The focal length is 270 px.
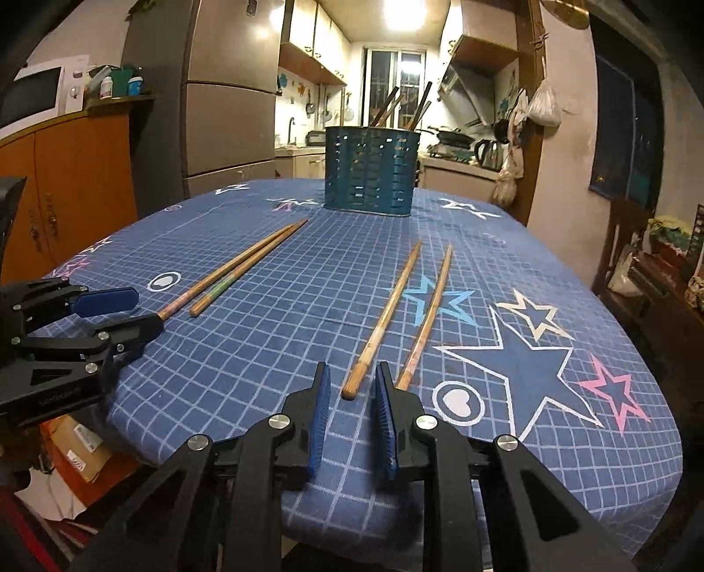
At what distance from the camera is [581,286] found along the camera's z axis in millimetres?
247

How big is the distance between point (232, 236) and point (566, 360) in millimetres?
365

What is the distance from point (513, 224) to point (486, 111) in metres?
1.816

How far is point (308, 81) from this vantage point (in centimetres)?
234.1

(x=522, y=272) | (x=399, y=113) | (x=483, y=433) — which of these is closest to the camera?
(x=483, y=433)

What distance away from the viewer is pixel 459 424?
109 millimetres

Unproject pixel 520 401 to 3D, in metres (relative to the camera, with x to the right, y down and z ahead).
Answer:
(0.091, 0.055, 0.118)

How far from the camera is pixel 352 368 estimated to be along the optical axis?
135 millimetres

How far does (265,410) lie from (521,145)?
155.0cm

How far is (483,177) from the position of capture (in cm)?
131.6

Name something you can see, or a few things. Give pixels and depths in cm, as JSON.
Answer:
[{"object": "fridge", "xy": [229, 110], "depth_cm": 76.3}, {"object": "teal slotted utensil holder", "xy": [370, 171], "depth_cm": 37.9}]

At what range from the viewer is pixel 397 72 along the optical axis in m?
2.457

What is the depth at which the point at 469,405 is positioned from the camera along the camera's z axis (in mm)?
118

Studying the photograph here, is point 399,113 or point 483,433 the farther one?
point 399,113

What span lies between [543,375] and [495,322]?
5.7 centimetres

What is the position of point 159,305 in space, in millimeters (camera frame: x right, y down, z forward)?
(-152, 4, 177)

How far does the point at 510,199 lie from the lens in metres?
1.160

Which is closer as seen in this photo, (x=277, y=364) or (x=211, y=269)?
(x=277, y=364)
